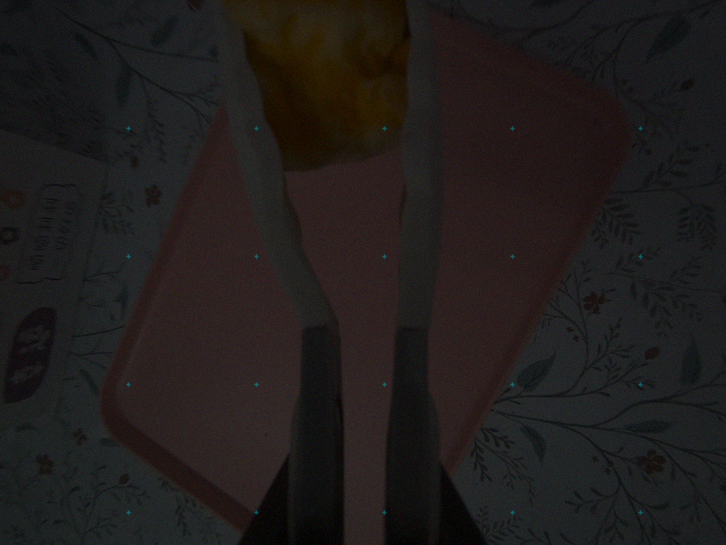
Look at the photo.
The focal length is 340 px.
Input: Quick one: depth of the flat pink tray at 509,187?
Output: Approximately 230 mm.
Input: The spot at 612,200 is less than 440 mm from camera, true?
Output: Yes.
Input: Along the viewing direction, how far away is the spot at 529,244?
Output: Approximately 230 mm.
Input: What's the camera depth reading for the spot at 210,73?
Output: Approximately 269 mm.
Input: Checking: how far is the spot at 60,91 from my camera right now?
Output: Approximately 292 mm.
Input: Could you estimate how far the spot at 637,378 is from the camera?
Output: Approximately 226 mm.
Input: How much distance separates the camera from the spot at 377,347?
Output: Approximately 248 mm.
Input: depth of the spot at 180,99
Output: Approximately 274 mm.
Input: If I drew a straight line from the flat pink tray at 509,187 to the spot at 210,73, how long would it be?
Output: Approximately 245 mm.
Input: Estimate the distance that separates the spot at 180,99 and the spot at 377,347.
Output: Approximately 245 mm.
